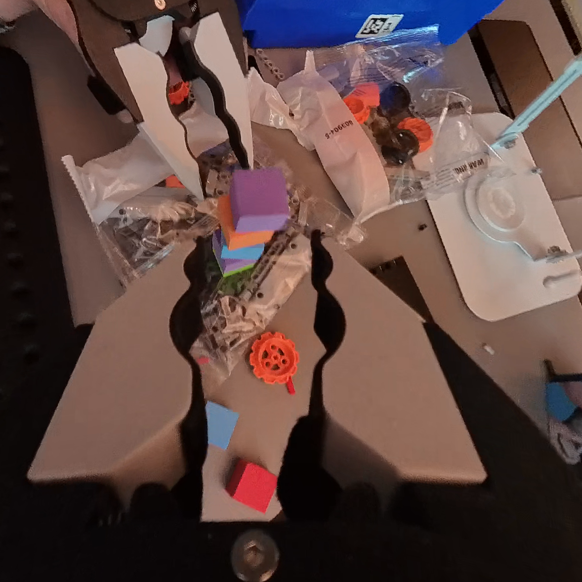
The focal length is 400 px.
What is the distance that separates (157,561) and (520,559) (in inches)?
1.85

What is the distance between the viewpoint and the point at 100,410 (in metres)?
0.070

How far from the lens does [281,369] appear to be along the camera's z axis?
32.0cm

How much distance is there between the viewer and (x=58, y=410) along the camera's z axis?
69 millimetres

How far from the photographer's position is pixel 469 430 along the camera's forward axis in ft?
0.239

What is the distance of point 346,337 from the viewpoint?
0.298 ft

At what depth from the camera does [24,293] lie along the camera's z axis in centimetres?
25.5

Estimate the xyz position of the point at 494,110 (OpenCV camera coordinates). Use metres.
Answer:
(0.239, -0.216, 0.491)

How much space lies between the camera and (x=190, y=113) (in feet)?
1.045

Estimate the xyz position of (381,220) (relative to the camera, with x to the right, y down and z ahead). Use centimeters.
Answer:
(8.6, -6.9, 39.6)

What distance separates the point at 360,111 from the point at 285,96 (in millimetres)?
76

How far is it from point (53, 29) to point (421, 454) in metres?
0.421

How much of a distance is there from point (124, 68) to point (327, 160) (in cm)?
20.3

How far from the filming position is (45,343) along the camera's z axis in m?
0.253

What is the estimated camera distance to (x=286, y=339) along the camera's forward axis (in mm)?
322

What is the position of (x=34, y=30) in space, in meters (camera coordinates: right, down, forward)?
(-0.218, -0.221, 0.314)
